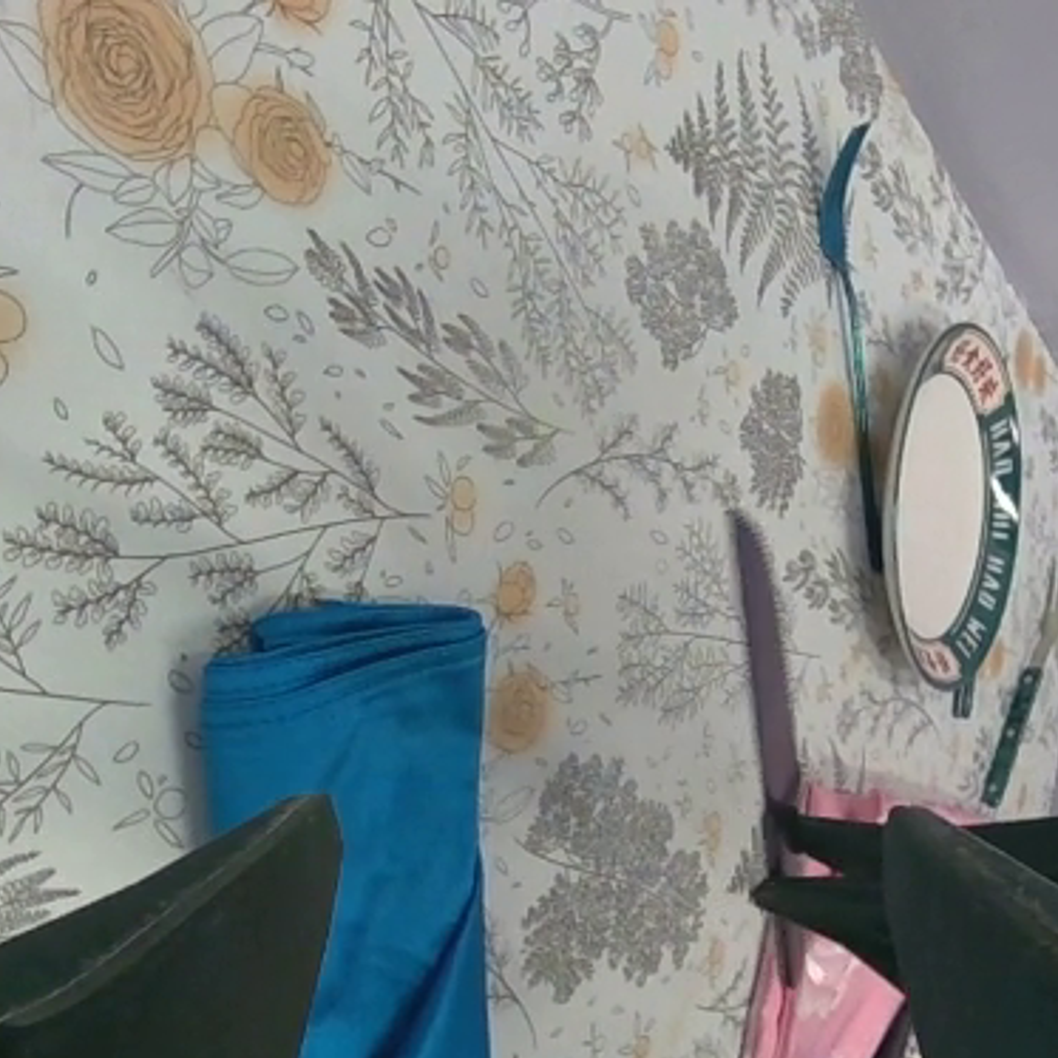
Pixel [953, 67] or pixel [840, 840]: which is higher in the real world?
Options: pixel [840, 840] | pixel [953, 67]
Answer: pixel [840, 840]
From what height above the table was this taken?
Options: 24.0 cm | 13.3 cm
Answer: 24.0 cm
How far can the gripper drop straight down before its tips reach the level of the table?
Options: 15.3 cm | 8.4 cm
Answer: 15.3 cm
